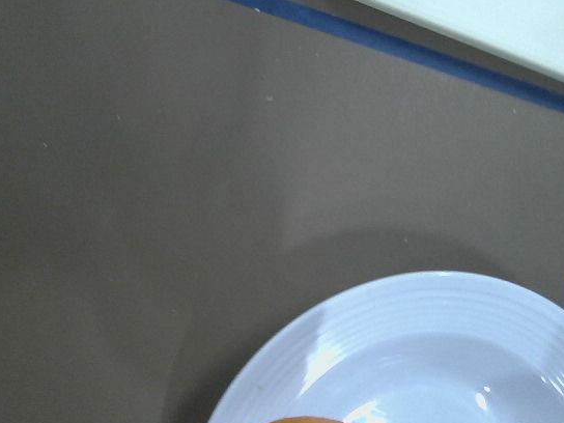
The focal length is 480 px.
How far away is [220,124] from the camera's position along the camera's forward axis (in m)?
0.241

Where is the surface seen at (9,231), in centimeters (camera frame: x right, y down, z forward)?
(-12.9, 1.0, 22.6)

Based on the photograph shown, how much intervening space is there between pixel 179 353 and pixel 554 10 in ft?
0.878

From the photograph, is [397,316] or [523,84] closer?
[397,316]

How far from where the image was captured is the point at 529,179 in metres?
0.263

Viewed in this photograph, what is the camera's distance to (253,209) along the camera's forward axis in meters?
0.242

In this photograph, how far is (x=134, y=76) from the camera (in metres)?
0.235

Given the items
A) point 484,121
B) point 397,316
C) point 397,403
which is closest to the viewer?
point 397,316

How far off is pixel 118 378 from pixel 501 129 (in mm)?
235

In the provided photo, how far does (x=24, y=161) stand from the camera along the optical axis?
228 mm

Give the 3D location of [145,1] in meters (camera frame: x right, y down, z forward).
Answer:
(-0.067, -0.103, 0.236)

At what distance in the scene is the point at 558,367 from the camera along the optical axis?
0.230m

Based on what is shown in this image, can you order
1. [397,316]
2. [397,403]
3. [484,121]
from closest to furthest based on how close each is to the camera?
[397,316], [397,403], [484,121]

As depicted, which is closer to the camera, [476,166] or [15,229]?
[15,229]

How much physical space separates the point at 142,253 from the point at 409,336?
0.132 metres

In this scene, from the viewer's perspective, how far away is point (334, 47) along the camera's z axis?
24.9 cm

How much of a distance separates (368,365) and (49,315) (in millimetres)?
153

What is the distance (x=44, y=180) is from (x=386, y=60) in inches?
7.15

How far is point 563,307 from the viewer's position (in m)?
0.266

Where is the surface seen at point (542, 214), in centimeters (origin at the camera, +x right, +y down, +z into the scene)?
(14.2, 0.1, 26.4)

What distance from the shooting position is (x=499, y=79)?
0.858 ft

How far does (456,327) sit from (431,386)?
0.127ft
